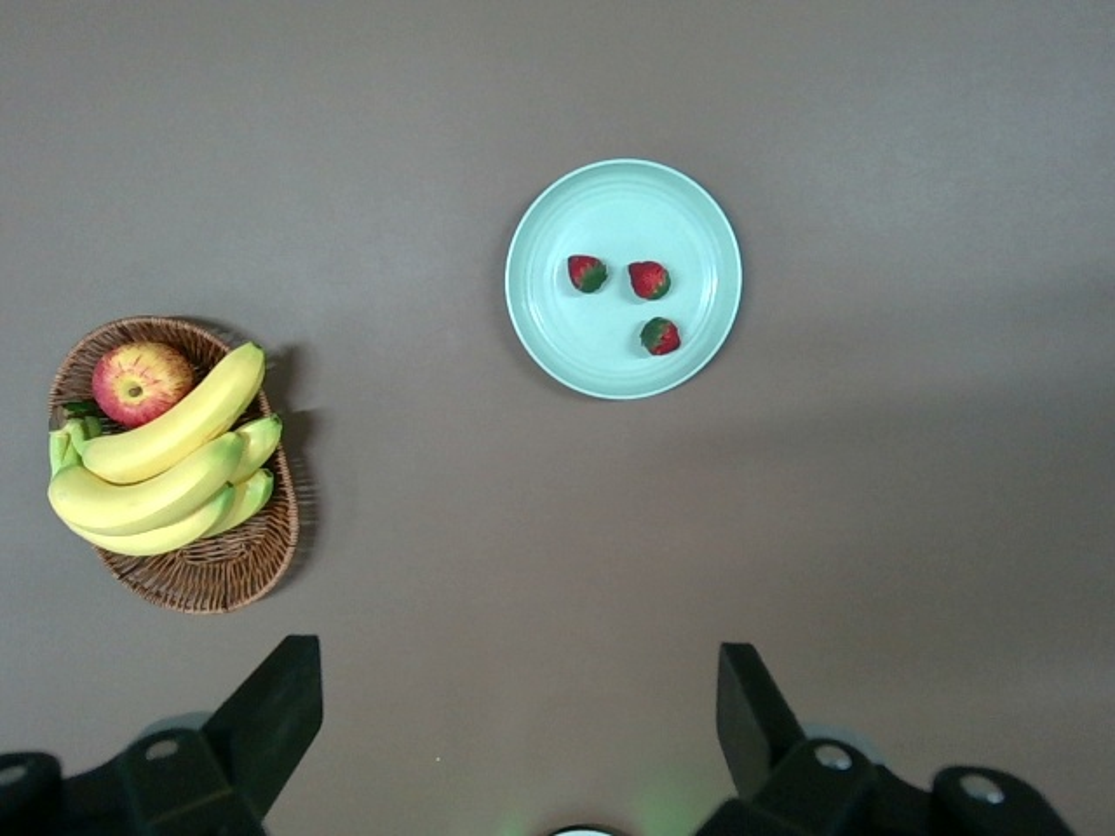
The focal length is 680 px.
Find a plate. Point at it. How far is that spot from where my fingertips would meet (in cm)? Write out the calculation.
Where the fingertips would meet: pixel (520, 680), depth ≈ 16.4 cm
Plate: pixel (558, 340), depth ≈ 59.7 cm
Forward = object depth - fingertip depth = 59.7 - 16.4 = 43.3 cm
Right of the fingertips ≈ 0.6 cm
Down from the fingertips ≈ -13.7 cm
Straight-line distance = sqrt(forward^2 + right^2 + down^2) = sqrt(43.3^2 + 0.6^2 + (-13.7)^2) = 45.4 cm
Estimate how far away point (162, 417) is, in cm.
54.8
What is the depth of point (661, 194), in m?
0.568
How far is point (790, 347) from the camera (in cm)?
60.0
